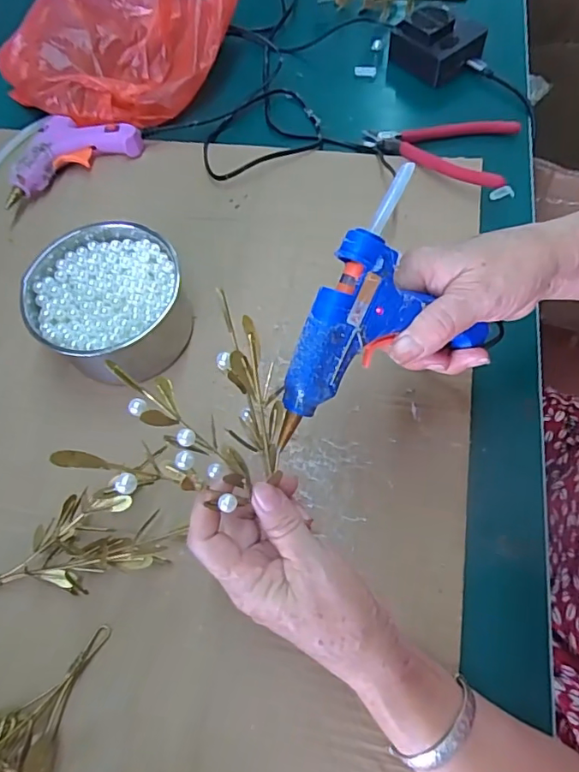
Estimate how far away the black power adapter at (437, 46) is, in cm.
54.6
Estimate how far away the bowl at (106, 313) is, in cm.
41.4
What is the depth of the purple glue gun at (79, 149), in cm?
52.0
